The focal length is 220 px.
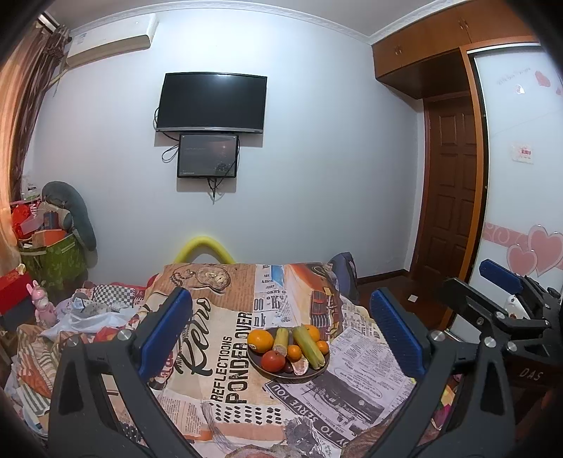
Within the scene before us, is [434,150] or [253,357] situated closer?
[253,357]

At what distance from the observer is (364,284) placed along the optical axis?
2.030 meters

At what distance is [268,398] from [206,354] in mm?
185

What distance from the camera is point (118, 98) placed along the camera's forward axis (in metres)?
1.020

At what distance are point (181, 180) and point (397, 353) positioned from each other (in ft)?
4.924

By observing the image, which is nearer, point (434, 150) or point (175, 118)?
point (175, 118)

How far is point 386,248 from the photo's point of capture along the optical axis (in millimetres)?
2051

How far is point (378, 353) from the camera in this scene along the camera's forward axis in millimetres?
444

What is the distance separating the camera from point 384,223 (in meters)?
1.957

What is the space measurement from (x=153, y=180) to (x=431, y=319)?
239.7 centimetres

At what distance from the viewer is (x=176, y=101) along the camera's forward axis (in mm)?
1120

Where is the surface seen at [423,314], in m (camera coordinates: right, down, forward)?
(1.206, 0.749, 1.451)

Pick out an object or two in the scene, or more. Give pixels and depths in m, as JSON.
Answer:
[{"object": "black television", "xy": [211, 103], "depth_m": 1.198}, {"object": "small tangerine", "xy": [295, 351], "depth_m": 0.410}, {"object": "round dark wooden plate", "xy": [309, 374], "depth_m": 0.377}]

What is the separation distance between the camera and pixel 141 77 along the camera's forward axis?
3.405 ft

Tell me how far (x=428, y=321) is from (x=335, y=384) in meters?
1.546

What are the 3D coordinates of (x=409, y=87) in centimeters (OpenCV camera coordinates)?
(127.7, -140.2, 155.8)

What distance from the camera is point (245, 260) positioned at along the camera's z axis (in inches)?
62.87

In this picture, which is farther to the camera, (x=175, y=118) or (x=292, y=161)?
(x=292, y=161)
